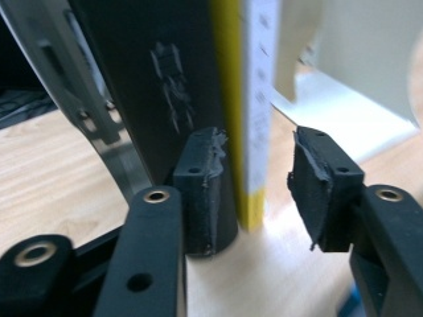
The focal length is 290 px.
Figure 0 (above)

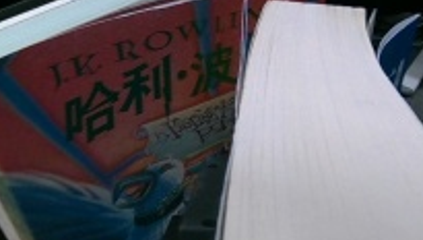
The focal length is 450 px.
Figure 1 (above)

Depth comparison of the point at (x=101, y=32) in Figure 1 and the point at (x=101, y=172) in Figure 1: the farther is the point at (x=101, y=172) in Figure 1.
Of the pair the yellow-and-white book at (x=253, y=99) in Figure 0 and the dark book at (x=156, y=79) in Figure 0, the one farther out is the yellow-and-white book.
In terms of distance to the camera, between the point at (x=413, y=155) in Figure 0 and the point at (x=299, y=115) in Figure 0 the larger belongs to the point at (x=299, y=115) in Figure 0.
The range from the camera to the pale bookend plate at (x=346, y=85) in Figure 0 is 294mm.
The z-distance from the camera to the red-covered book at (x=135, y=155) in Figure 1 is 214mm.
